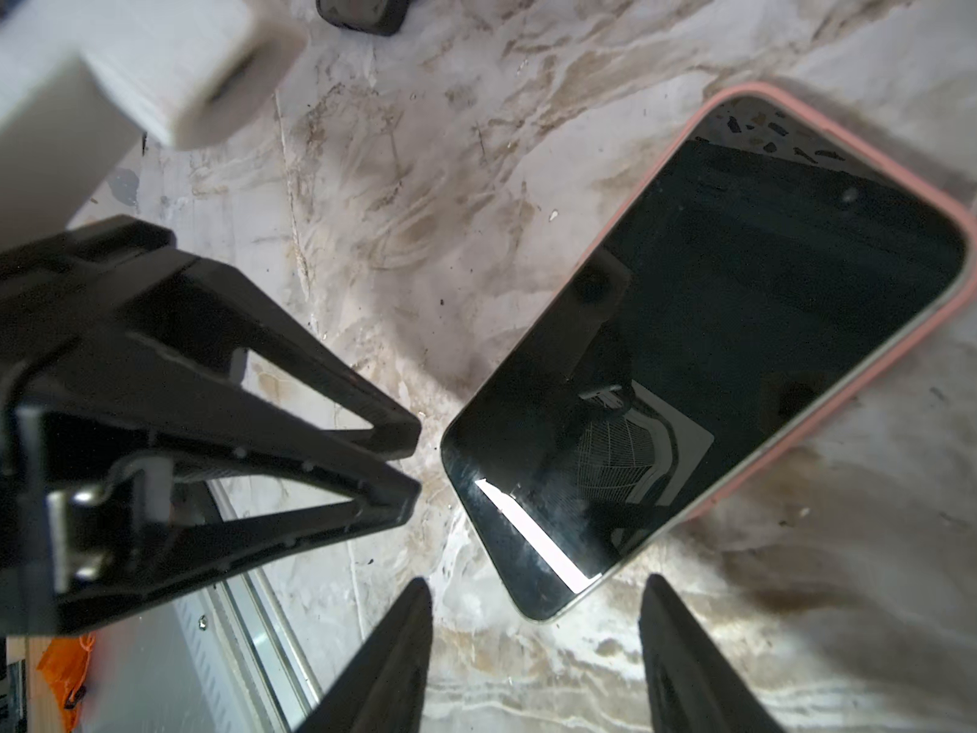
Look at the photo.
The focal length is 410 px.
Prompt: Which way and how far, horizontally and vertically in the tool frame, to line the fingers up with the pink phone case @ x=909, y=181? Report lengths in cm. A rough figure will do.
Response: right 8, up 8

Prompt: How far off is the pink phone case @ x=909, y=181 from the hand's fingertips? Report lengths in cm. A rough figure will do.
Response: 12

